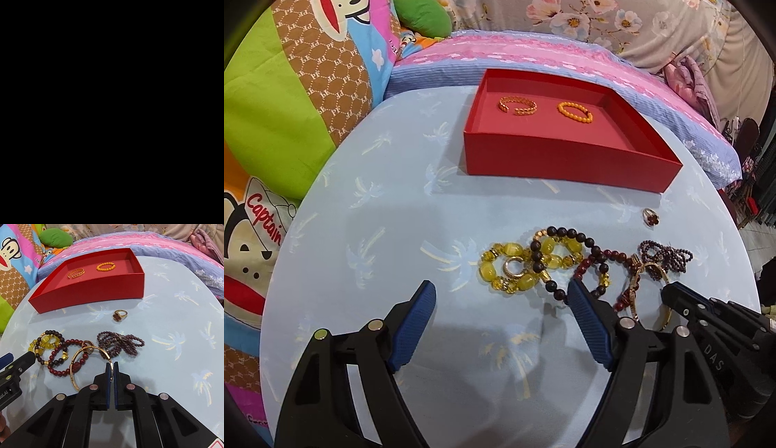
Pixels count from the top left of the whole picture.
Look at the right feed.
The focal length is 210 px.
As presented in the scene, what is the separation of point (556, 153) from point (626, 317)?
14.7 centimetres

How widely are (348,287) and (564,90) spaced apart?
0.42 m

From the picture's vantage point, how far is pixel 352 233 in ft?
0.52

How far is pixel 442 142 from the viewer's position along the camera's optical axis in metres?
0.24

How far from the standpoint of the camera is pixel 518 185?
0.655 feet

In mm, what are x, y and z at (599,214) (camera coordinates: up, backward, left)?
(9, -185, -94)

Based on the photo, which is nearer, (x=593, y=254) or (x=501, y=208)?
(x=593, y=254)

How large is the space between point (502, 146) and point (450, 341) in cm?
15.6

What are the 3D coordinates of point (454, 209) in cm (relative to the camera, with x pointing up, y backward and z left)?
(1.3, -18.1, 4.0)

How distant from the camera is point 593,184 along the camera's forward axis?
0.679ft

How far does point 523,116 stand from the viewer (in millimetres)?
280

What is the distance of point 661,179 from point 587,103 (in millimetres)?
236

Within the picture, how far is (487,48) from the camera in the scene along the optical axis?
1.584 feet

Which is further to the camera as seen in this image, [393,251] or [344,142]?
[344,142]

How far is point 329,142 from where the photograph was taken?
0.23 metres

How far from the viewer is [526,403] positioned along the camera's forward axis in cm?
9.8

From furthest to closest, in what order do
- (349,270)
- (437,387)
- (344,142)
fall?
(344,142), (349,270), (437,387)
